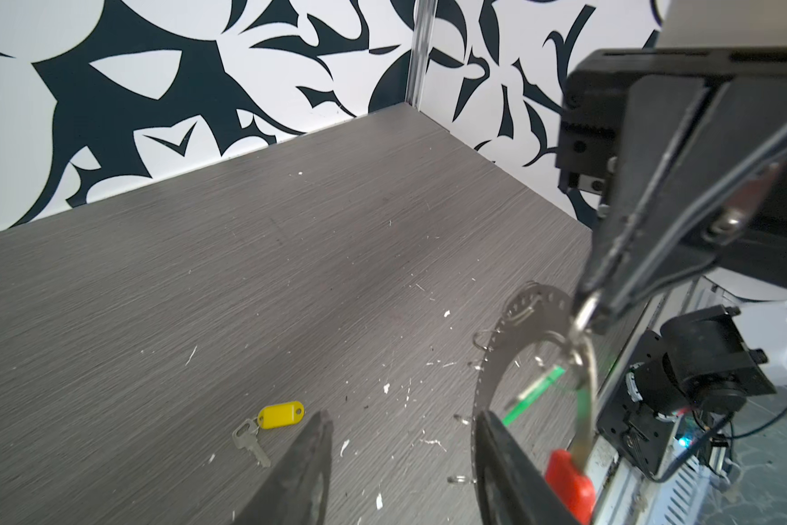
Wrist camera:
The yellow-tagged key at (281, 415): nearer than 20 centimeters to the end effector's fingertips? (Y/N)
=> N
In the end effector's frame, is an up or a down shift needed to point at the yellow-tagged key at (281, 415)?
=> down
